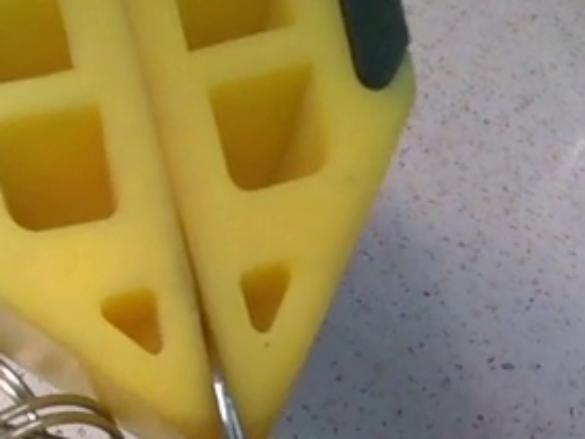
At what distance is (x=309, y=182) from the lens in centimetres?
7.7

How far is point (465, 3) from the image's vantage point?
54.0 cm

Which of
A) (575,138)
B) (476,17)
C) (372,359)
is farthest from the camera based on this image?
(476,17)

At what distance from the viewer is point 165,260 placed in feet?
0.237

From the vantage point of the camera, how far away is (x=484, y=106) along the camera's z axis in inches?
17.96

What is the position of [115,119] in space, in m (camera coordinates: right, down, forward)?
(-0.016, -0.009, 0.072)

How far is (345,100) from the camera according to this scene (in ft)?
0.258

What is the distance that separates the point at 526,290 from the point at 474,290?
0.96 inches

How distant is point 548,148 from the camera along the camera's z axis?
1.442ft

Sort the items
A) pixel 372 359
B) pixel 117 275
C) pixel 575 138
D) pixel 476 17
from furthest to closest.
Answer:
pixel 476 17 > pixel 575 138 > pixel 372 359 > pixel 117 275

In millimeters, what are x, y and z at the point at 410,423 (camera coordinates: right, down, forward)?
(40, 71, 290)

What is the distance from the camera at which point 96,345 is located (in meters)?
0.070

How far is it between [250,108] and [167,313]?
2.1cm

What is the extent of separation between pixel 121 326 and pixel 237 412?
13 millimetres

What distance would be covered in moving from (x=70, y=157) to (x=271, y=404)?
2.9cm

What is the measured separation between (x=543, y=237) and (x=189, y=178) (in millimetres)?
334

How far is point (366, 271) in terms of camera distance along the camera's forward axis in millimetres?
340

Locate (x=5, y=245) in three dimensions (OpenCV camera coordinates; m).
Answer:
(-0.025, 0.002, 0.069)

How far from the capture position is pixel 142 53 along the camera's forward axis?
0.074m

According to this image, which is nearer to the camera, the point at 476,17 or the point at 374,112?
the point at 374,112

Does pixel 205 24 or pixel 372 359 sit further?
pixel 372 359

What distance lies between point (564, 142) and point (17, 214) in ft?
1.338

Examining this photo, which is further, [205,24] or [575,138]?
[575,138]
